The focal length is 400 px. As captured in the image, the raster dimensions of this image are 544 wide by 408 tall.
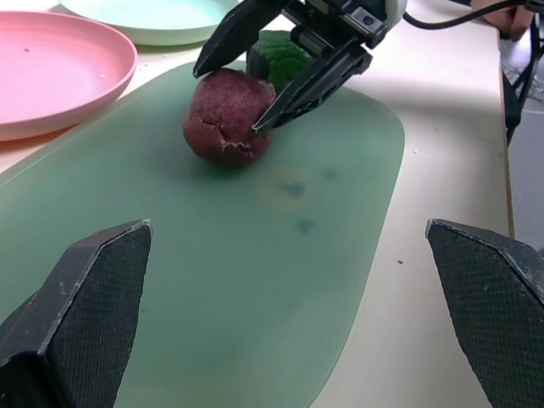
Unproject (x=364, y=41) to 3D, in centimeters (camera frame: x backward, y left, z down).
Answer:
(-21.8, -5.0, -8.9)

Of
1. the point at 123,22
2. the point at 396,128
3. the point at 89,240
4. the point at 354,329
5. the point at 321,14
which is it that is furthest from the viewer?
the point at 123,22

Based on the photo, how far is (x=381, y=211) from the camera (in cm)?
24.2

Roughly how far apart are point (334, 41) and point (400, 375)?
173 mm

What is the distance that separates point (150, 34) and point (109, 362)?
370 mm

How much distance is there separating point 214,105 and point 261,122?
0.030m

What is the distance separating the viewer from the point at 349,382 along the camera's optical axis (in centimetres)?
16.0

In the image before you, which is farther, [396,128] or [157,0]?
[157,0]

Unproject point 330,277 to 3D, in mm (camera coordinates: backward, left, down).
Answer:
(-200, -29, 37)

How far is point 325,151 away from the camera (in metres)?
0.277

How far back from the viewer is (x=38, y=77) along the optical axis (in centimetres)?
31.4

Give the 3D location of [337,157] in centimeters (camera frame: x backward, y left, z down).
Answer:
(-27.4, -4.5, -3.2)

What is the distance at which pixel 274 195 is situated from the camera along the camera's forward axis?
0.237m

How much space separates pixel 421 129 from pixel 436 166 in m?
0.050

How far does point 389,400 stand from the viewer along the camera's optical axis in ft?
0.514

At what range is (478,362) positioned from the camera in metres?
0.083

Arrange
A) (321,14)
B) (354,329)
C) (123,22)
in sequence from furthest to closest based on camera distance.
(123,22) → (321,14) → (354,329)

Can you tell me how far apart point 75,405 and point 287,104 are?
186 millimetres

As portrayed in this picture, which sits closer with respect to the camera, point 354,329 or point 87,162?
point 354,329

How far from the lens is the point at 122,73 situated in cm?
31.9

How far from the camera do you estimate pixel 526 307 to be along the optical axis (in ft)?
0.219

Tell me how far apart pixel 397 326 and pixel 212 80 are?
0.168 meters
